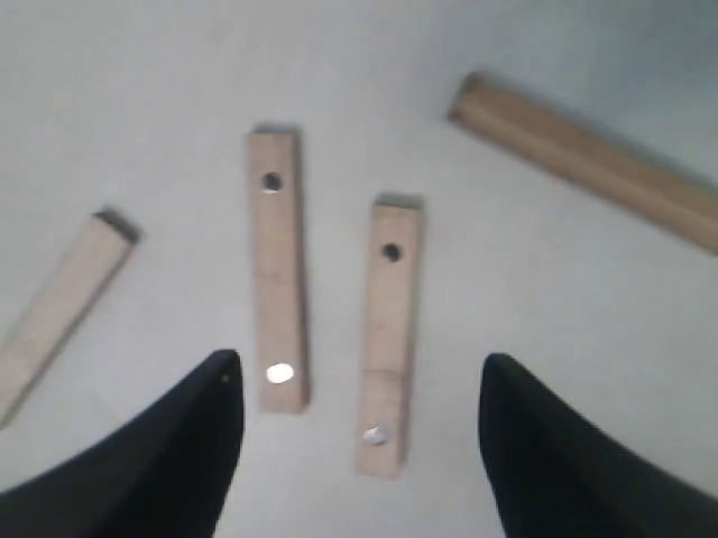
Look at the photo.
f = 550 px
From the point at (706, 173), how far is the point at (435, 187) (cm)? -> ~9.1 centimetres
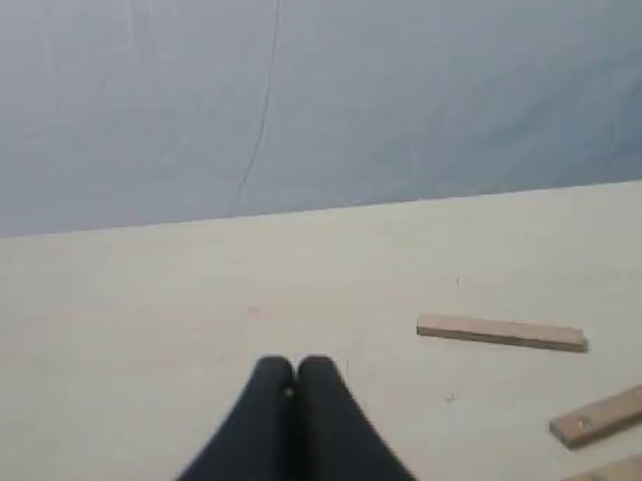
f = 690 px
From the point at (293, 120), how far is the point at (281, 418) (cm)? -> ~72.2 centimetres
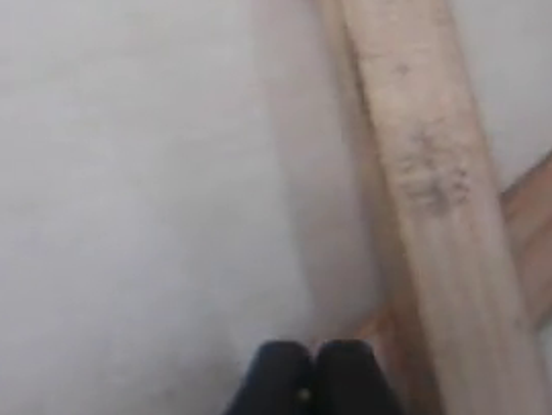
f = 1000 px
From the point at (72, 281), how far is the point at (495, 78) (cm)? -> ~7.7 centimetres
